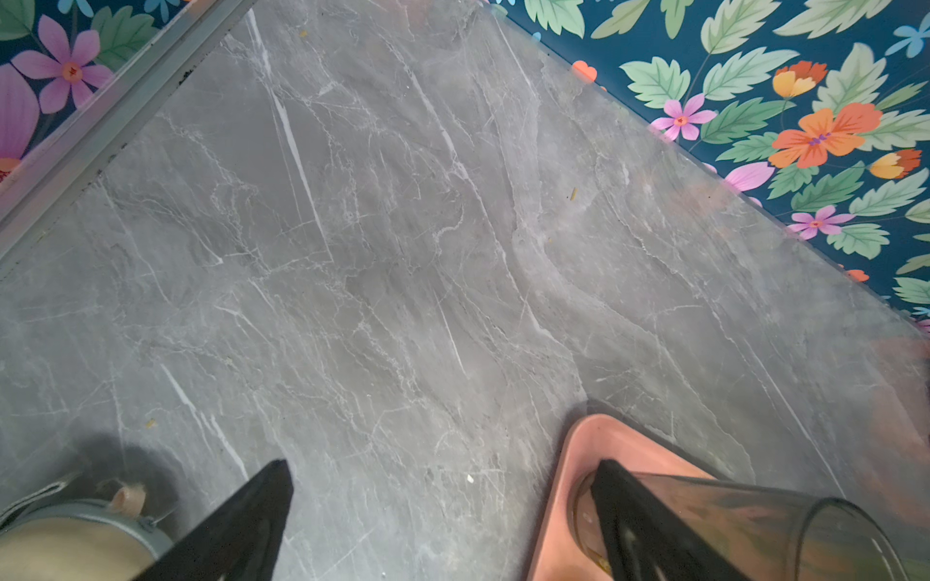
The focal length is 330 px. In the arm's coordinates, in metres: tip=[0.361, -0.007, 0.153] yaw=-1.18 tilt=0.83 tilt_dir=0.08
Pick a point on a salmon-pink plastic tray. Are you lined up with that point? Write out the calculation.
Salmon-pink plastic tray: pixel (598, 438)
Spot straight below the gripper: (384, 435)
Error right in the image: about 0.171 m
Error up in the image: about -0.007 m
Image right, in the arm's axes = (cos(yaw), sin(yaw)) = (cos(-1.18), sin(-1.18)) = (0.381, -0.925)
Image up, in the arm's axes = (-sin(yaw), cos(yaw)) = (0.925, 0.381)
Move = error right * image right + error up * image up = 0.171 * (0.381, -0.925) + (-0.007) * (0.925, 0.381) = (0.059, -0.161) m
Target = tip + move = (0.361, -0.007) + (0.059, -0.161) = (0.420, -0.168) m
Length of the move = sqrt(0.059^2 + (-0.161)^2) = 0.171 m
Lined up (within 0.02 m)? 0.171 >= 0.02, so no
